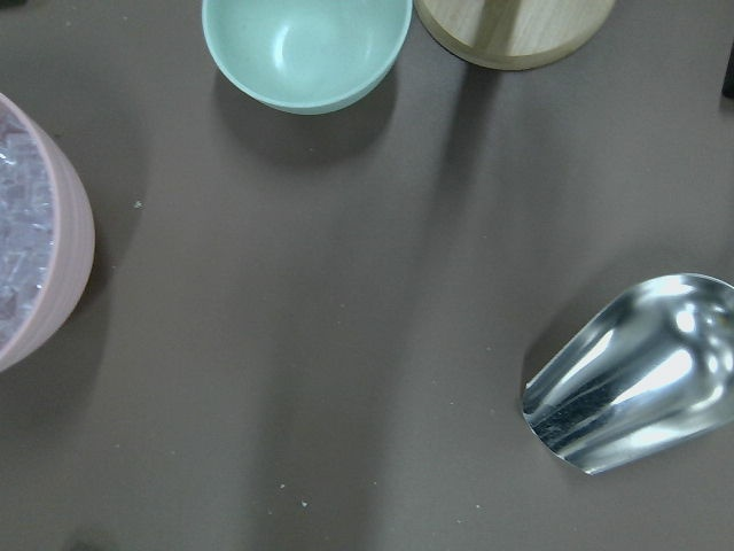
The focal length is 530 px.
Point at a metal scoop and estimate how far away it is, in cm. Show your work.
Location: (640, 383)
Endpoints: (609, 304), (667, 447)
Span in the image = sqrt((667 - 609)**2 + (447 - 304)**2) = 154 px
True span ~ 9.8 cm
Distance from the camera = focal length * true span / span in the image = 530 * 9.8 / 154 = 33.7 cm
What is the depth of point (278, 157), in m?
0.387
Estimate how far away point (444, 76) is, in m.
0.383
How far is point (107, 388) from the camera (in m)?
0.383
